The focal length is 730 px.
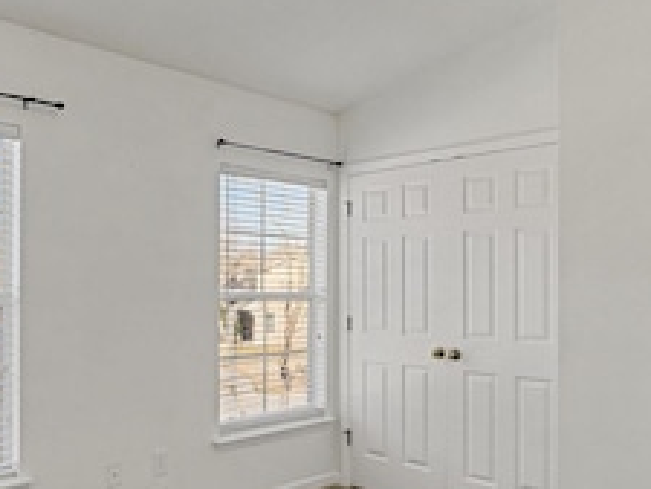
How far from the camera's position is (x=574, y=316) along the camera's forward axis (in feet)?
10.3

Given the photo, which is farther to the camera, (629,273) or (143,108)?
(143,108)

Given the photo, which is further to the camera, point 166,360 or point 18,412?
point 166,360

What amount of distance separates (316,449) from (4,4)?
2.94 m

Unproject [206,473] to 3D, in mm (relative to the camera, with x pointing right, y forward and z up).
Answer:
(-633, 3781, -1192)

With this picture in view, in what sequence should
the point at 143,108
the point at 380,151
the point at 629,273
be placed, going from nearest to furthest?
1. the point at 629,273
2. the point at 143,108
3. the point at 380,151

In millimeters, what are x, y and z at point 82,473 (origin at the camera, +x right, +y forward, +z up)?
(-1108, 3237, -1031)

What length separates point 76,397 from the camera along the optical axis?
3231 millimetres

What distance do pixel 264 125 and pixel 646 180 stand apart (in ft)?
6.69

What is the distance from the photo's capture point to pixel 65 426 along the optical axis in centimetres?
318

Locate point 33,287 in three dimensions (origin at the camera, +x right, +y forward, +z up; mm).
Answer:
(-1273, 3091, -188)

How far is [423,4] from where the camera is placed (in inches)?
136

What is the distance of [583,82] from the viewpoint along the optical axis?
3.12m

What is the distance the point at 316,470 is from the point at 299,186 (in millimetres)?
1707

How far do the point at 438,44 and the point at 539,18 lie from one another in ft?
1.66

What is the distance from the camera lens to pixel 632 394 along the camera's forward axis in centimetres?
297

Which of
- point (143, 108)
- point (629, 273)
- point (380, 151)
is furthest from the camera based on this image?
point (380, 151)

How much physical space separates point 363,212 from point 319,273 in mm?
461

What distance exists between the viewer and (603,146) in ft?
10.1

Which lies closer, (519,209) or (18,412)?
(18,412)

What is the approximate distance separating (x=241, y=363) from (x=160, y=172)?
118 cm

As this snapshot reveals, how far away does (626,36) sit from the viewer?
119 inches

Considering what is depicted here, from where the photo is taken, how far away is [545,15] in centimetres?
368
